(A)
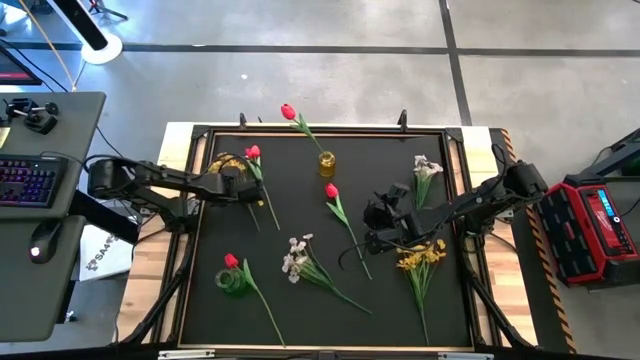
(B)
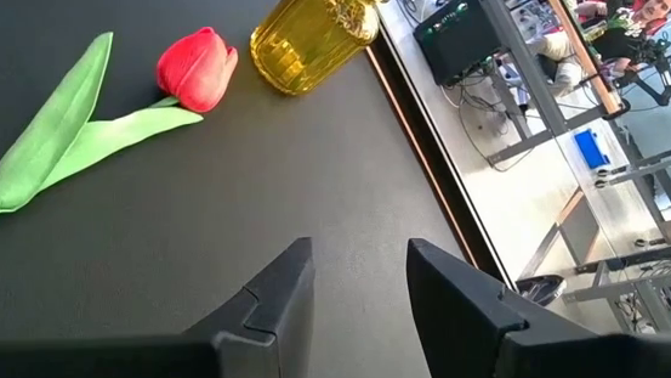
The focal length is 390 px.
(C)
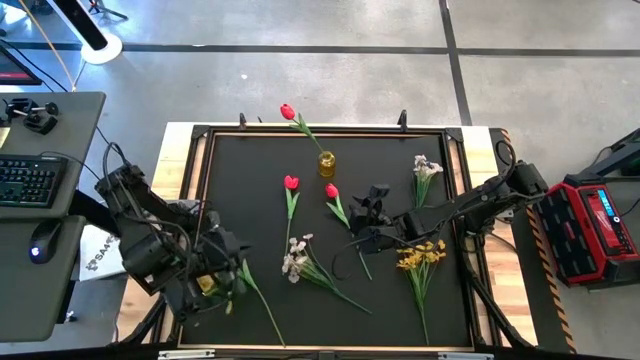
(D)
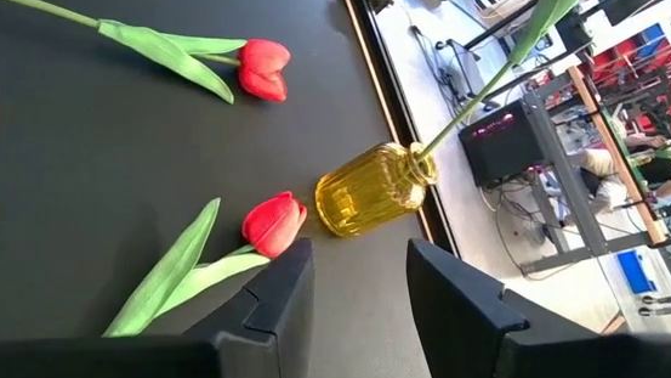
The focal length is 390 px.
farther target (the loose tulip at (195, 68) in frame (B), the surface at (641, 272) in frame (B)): surface at (641, 272) in frame (B)
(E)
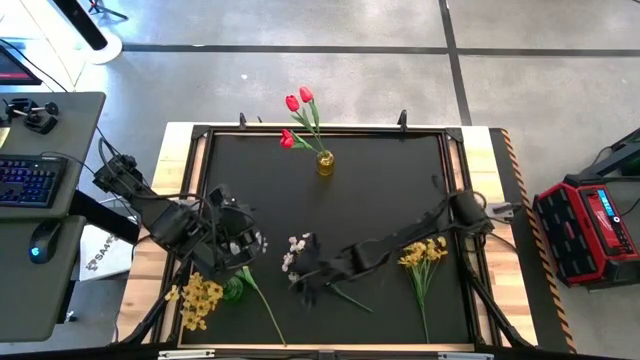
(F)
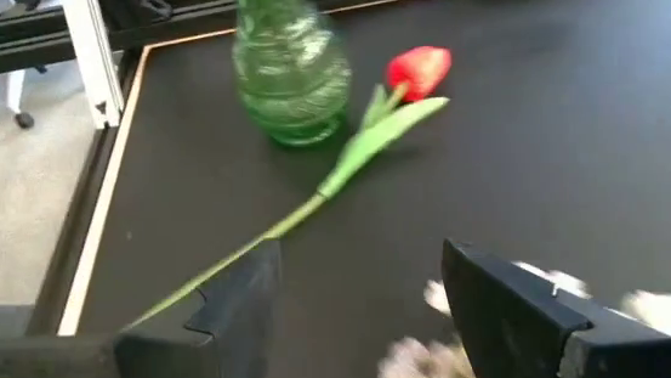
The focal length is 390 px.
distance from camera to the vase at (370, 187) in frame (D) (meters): 0.30
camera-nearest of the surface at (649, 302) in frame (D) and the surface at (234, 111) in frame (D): surface at (234, 111) in frame (D)
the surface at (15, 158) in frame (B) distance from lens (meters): 0.15
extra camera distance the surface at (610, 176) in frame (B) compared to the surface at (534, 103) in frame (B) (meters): 1.80
